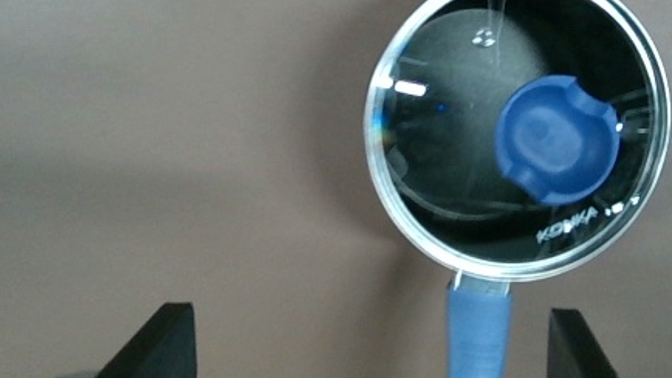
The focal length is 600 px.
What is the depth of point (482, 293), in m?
0.340
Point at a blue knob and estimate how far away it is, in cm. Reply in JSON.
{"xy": [558, 137], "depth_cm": 28.4}
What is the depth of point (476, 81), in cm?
39.7
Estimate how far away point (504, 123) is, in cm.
27.6
